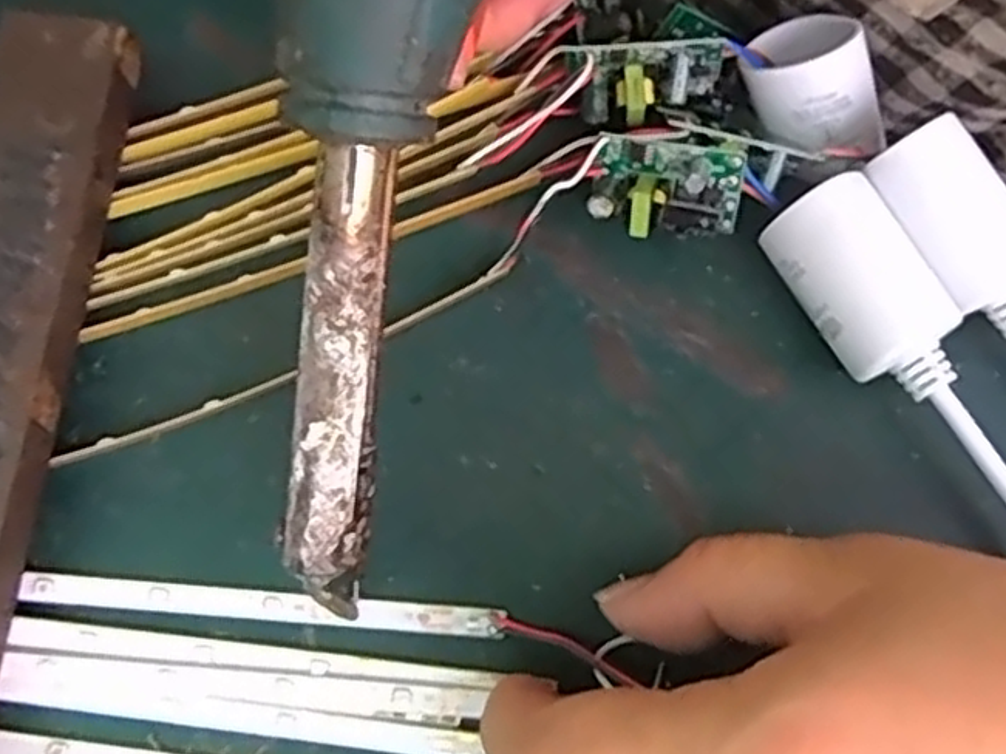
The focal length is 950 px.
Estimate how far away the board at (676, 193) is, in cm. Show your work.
Opposite edges: (591, 184), (743, 193)
Physical span ≈ 3.6 cm
Apparent span = √((743 - 591)² + (193 - 184)²) = 152 px
Distance = focal length × physical span / apparent span = 950 × 3.6 / 152 = 22.5 cm
